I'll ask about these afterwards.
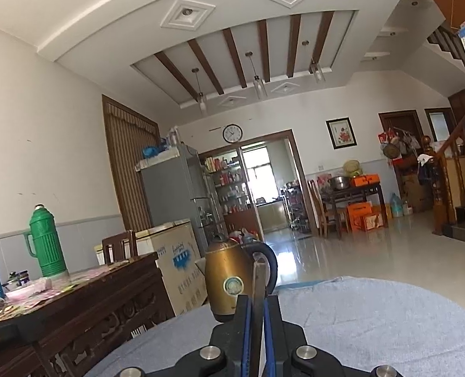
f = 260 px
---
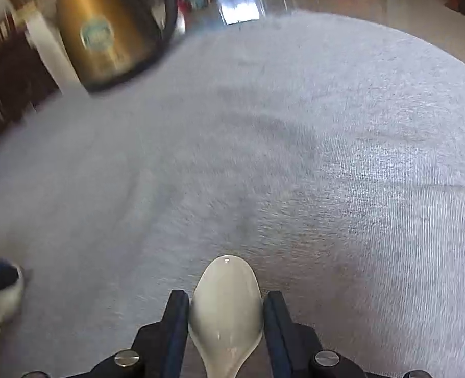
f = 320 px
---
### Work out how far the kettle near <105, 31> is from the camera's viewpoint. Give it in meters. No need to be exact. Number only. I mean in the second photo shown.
0.4

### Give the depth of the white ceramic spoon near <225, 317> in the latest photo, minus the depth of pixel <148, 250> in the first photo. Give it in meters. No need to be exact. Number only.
-1.6

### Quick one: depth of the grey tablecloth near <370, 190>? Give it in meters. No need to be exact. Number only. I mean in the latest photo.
0.2

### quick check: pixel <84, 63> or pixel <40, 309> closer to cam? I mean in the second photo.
pixel <40, 309>

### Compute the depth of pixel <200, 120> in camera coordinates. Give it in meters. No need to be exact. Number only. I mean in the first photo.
4.8

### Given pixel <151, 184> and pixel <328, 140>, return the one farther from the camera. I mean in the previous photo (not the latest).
pixel <328, 140>

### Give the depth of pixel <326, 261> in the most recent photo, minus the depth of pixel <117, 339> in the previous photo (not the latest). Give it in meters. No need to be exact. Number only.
-0.4

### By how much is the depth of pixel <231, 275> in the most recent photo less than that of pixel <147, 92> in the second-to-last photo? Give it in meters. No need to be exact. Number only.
3.1

